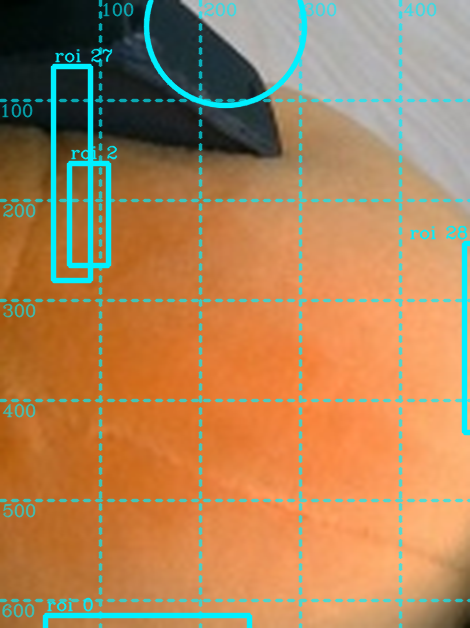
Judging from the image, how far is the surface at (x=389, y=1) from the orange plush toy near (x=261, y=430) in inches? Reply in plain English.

Close to 9.3 inches.

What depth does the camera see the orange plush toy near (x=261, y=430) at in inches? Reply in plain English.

That's 3.2 inches.

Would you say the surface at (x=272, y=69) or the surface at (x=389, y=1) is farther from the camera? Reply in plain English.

The surface at (x=389, y=1) sits farther back.

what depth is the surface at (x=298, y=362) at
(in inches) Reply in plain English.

About 3.3 inches from the camera.

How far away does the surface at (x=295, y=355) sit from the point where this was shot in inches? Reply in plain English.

It's about 3.3 inches away.

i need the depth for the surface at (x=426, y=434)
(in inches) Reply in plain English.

Roughly 3.5 inches.

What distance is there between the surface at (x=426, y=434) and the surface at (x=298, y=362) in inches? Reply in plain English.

approx 0.7 inches

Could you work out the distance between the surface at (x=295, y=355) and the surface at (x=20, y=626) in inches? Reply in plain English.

About 1.5 inches, straight-line.

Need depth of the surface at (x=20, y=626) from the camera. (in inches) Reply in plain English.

That's 3.1 inches.

